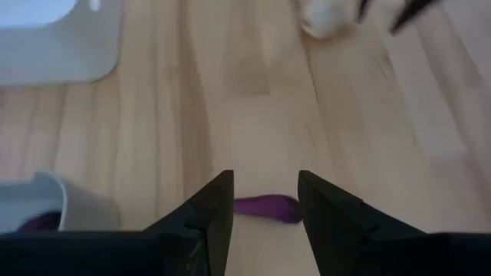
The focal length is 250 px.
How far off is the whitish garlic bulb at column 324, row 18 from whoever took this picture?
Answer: 10.2 in
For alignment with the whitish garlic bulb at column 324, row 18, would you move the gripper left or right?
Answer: Right
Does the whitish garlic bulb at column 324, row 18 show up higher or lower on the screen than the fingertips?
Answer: Higher
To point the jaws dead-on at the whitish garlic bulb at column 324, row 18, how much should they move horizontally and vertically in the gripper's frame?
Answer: 2.8 in right and 3.4 in up
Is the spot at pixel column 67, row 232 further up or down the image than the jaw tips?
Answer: Down
